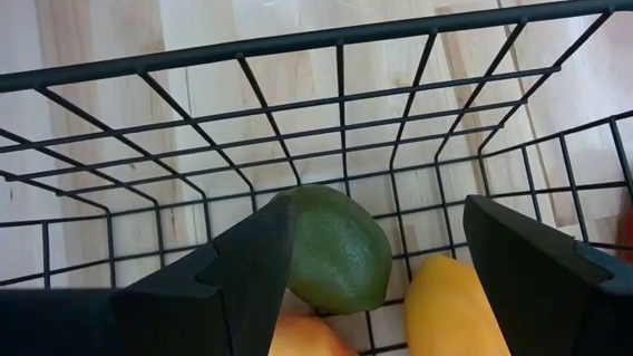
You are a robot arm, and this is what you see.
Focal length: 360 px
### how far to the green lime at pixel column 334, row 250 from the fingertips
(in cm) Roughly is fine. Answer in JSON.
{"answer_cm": 7}

